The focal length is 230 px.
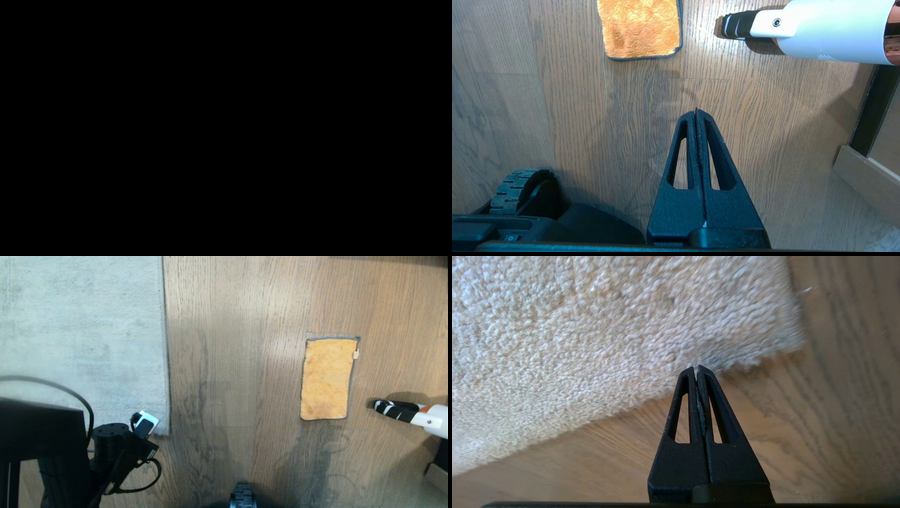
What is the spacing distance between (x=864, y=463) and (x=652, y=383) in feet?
0.867

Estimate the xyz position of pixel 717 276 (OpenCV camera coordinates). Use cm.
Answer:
(1.8, -5.2, 11.0)

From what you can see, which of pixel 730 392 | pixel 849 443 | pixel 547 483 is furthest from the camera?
pixel 547 483

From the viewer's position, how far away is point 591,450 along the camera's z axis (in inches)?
10.04

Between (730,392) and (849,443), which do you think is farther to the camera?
(849,443)

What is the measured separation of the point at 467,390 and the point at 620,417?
116mm

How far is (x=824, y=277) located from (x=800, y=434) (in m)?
0.152

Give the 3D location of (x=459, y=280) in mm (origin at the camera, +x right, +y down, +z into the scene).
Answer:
(-110, -52, 113)

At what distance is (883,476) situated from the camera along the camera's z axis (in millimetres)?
281

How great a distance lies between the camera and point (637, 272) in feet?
0.360

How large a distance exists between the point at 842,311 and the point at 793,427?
11.8 centimetres

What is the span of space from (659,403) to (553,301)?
0.352 feet

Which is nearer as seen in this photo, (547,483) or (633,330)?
(633,330)

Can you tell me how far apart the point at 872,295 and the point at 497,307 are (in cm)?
20.2

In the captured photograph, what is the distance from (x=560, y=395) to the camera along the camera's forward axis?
6.85 inches

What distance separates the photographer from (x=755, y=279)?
4.31 inches

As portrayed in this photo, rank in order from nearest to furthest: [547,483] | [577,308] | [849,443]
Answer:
1. [577,308]
2. [849,443]
3. [547,483]

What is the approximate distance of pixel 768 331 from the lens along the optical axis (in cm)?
12.8

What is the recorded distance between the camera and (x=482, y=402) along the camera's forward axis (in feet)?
0.593

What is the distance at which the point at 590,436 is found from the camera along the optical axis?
0.233 meters

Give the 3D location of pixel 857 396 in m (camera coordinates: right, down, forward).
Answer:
(0.139, 0.009, 0.180)

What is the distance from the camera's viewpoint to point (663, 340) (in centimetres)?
13.7

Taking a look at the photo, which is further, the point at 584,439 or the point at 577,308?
the point at 584,439
